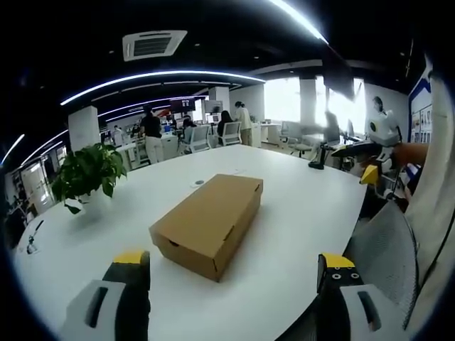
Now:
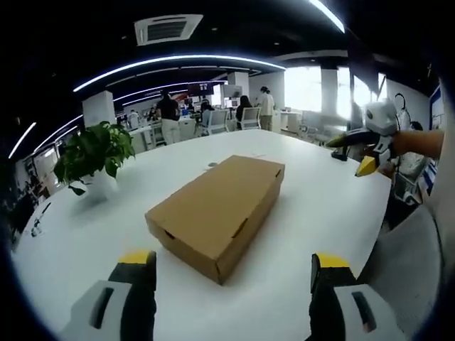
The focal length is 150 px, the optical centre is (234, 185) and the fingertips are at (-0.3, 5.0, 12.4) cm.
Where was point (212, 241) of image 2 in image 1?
[208, 244]
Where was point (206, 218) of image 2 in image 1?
[201, 228]
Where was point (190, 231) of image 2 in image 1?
[190, 239]
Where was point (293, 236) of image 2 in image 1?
[275, 238]
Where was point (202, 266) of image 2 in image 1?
[200, 267]
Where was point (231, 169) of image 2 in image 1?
[217, 187]
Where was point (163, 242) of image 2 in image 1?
[163, 252]
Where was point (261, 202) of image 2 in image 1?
[245, 211]
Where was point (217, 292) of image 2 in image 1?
[214, 288]
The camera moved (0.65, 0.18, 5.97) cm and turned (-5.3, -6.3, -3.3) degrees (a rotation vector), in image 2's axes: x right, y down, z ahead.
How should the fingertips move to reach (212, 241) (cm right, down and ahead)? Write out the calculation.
Match in image 1: (208, 244)
Lens distortion: too large to triangulate
Depth ≈ 17.6 cm
Right of the camera ≈ -2.8 cm
Down from the camera ≈ 7.0 cm
Offset = (right, down, depth) − fingertips = (-2.8, 7.0, 17.6) − (-0.3, 5.0, 12.4) = (-2.5, 2.0, 5.2) cm
If I closed now, would that point be between the fingertips? no
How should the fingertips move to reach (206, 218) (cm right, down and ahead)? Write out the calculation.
Match in image 1: (201, 228)
Lens distortion: too large to triangulate
Depth ≈ 21.3 cm
Right of the camera ≈ -4.1 cm
Down from the camera ≈ 4.8 cm
Offset = (right, down, depth) − fingertips = (-4.1, 4.8, 21.3) − (-0.3, 5.0, 12.4) = (-3.8, -0.2, 8.9) cm
If I closed now, would that point be between the fingertips? no
